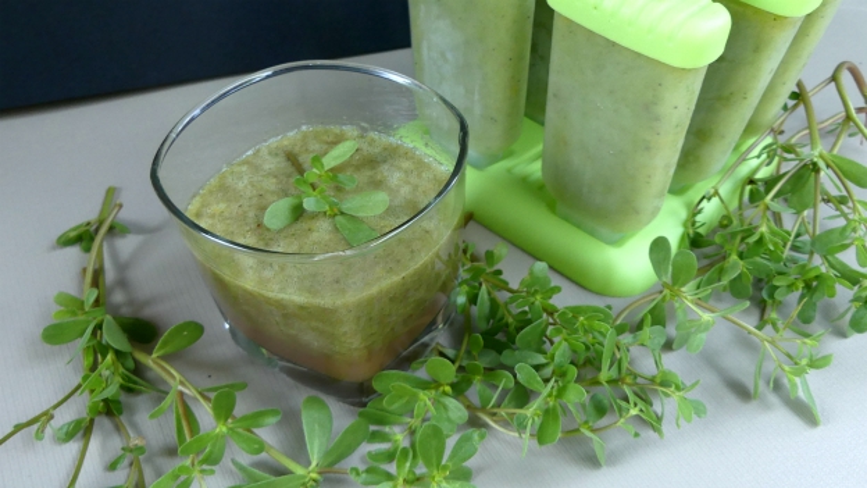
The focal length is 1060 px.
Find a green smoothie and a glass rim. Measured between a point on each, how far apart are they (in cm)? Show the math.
Green smoothie: pixel (339, 282), depth: about 26.8 cm
Glass rim: pixel (284, 71), depth: about 31.5 cm
Offset in the image plane: about 6.5 cm
Depth offset = 31.5 - 26.8 = 4.7 cm
Distance = sqrt(offset in the image plane^2 + depth offset^2) = sqrt(6.5^2 + 4.7^2) = 8.0 cm
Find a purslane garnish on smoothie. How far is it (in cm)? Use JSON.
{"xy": [327, 200], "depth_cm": 27.9}
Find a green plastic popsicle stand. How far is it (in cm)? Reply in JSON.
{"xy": [564, 242], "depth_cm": 34.3}
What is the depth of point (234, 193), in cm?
29.8
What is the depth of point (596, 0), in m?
0.276
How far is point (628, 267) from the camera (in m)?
0.335
